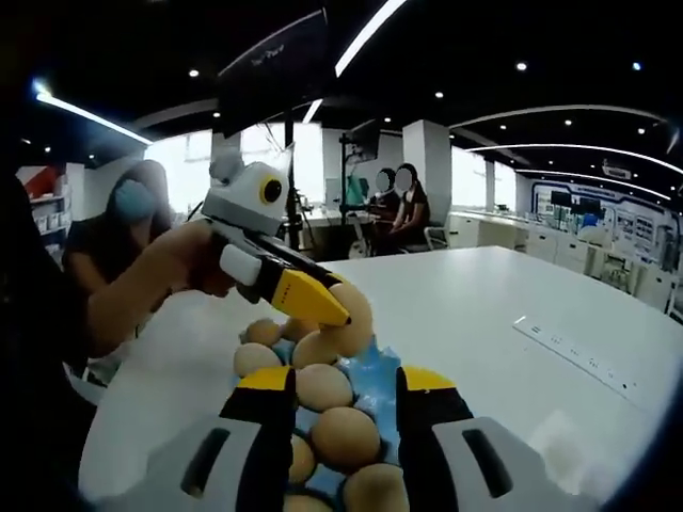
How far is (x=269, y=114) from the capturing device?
63.7 cm

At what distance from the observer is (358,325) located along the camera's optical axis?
0.463 feet

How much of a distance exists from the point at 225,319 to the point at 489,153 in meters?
7.007

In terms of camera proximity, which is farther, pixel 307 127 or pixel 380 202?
pixel 307 127

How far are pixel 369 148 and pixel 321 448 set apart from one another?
1757mm

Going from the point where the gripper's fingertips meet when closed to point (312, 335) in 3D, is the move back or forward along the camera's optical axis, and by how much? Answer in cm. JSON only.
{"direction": "forward", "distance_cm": 7.0}

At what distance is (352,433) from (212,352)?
21.9 cm

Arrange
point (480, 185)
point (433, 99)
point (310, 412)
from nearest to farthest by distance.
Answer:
1. point (310, 412)
2. point (433, 99)
3. point (480, 185)

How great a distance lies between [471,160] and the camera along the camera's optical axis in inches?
190.71

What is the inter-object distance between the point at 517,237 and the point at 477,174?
11.673 feet

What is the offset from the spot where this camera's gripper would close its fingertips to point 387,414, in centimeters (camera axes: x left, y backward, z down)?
(-2.0, -1.0, 5.6)

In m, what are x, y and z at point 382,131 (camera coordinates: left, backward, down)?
(-0.830, -4.413, -3.007)

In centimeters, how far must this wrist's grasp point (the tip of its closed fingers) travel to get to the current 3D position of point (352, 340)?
1.4

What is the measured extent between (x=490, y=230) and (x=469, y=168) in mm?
3368

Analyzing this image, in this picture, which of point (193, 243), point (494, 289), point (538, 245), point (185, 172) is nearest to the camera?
point (193, 243)

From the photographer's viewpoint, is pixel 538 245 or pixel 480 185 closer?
pixel 538 245

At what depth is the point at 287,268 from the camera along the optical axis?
0.142m

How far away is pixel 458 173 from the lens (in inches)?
188.51

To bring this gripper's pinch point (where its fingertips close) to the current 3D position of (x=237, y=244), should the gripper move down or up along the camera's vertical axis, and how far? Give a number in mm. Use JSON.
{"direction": "up", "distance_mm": 69}

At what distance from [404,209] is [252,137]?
3.653 metres

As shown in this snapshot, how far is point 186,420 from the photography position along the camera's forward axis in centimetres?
12.8

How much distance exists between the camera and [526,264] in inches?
24.05

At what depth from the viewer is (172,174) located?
331.2 centimetres

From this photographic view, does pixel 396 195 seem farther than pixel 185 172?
No

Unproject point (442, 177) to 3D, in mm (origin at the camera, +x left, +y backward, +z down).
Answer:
(-1878, -3866, -1692)

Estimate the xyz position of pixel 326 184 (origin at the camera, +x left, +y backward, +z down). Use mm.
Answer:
(392, -4225, -1585)

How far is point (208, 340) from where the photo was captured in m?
0.256
